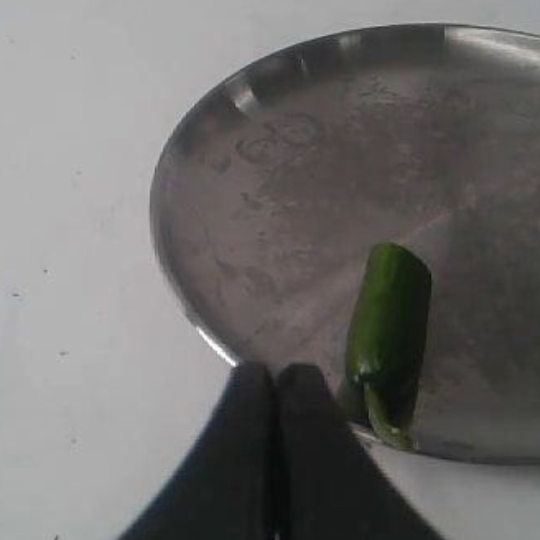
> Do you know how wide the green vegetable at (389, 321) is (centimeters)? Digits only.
2.5
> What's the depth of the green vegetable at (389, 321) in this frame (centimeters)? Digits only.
26.9
